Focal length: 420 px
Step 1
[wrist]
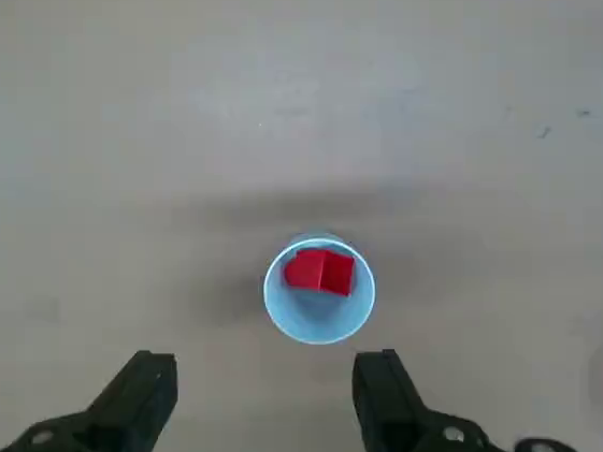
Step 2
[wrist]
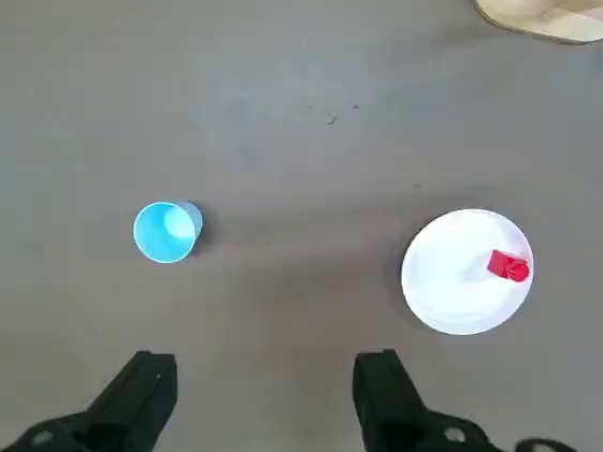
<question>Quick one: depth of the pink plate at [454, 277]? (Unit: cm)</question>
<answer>58.8</answer>
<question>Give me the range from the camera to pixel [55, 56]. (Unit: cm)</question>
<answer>53.9</answer>
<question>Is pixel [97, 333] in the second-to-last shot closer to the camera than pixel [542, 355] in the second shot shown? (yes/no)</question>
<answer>Yes</answer>
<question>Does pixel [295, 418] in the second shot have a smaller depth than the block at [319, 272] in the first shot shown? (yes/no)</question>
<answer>No</answer>
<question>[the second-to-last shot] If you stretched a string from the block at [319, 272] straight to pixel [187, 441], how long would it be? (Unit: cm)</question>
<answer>23.3</answer>
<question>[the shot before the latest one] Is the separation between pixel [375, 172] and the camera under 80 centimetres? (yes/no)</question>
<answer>Yes</answer>
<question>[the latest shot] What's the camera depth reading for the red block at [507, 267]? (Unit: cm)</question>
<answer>57.4</answer>
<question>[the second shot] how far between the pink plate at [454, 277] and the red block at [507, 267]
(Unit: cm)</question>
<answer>7.2</answer>
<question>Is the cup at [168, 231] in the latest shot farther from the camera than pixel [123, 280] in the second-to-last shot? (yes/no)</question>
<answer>Yes</answer>
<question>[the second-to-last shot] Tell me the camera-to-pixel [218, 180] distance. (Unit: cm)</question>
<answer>35.2</answer>
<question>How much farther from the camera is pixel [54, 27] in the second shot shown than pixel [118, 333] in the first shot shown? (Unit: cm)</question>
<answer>15.4</answer>
